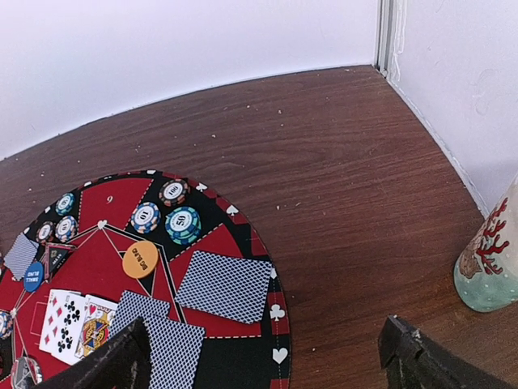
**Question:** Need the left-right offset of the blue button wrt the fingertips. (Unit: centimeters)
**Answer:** left 33.1 cm

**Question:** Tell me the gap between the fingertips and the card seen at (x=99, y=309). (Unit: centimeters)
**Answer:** 25.5 cm

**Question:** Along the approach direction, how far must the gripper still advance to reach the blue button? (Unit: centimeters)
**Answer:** 15.3 cm

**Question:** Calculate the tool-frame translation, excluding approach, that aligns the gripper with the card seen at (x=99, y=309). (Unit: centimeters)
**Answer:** left 18.4 cm, down 13.4 cm

